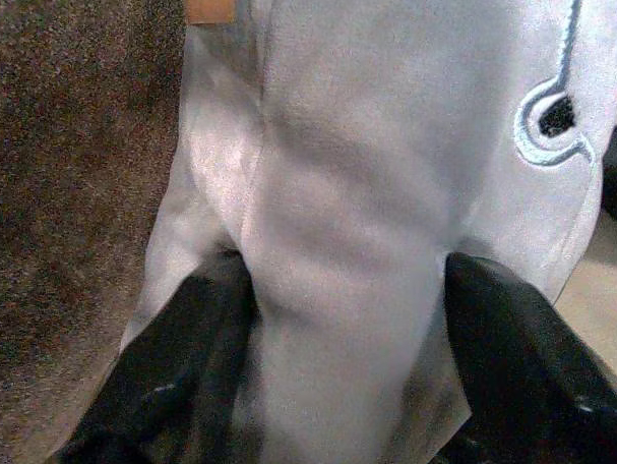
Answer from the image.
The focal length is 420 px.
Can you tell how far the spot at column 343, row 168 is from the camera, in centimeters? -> roughly 7.7 centimeters
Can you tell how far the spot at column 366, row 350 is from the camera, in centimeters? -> roughly 8.4 centimeters
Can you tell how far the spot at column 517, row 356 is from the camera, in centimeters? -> roughly 6.6 centimeters
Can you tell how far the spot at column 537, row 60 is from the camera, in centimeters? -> roughly 8.4 centimeters
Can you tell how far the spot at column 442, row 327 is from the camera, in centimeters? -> roughly 8.9 centimeters
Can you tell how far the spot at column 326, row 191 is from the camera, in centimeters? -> roughly 7.9 centimeters
